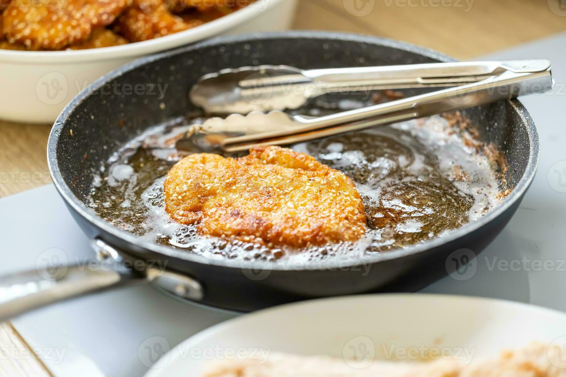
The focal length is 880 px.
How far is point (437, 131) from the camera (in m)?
0.590
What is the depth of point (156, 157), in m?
0.567
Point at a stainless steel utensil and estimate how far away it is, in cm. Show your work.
Location: (380, 113)
Opposite edges: (176, 144), (550, 70)
Apparent size = √((550 - 176)² + (144 - 70)²) = 381 px
Physical size ≈ 23.6 cm
Distance = focal length · physical size / apparent size = 880 · 23.6 / 381 = 54.5 cm
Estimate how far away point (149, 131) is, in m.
0.600
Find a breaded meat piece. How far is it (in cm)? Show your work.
Location: (266, 199)
Opposite edges: (164, 185), (364, 212)
Apparent size = √((364 - 164)² + (212 - 185)²) = 202 px
Physical size ≈ 11.4 cm
Distance = focal length · physical size / apparent size = 880 · 11.4 / 202 = 49.7 cm
